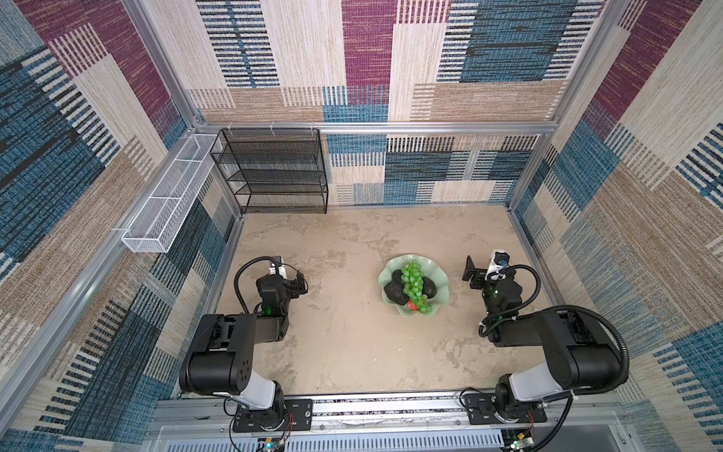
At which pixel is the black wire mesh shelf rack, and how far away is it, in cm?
(268, 170), 112.3 cm
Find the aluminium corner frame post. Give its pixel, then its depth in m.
(531, 175), 1.125 m
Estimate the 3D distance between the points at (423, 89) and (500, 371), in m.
0.870
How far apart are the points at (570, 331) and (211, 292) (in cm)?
107.2
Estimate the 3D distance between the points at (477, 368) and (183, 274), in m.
0.932
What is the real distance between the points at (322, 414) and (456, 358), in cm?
40.6
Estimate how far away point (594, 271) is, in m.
0.834
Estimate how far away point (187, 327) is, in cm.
90.7
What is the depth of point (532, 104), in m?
0.933
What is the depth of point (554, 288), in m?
1.014
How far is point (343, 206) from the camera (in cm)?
126.2
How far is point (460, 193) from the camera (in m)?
1.239
